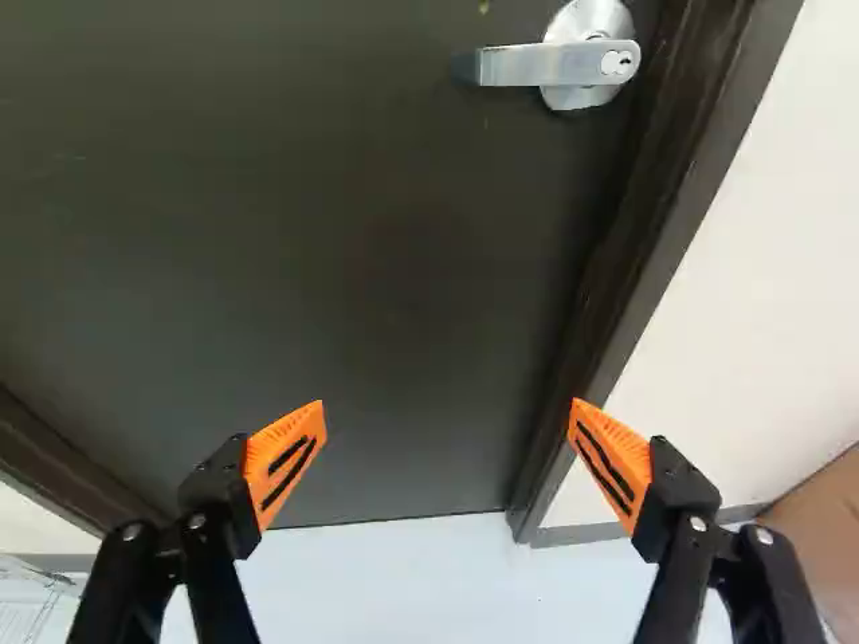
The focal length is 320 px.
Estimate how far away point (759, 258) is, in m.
0.34
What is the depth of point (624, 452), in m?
0.13
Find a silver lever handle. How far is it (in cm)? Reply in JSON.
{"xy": [600, 61], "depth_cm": 22.6}
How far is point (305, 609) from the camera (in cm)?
83.4
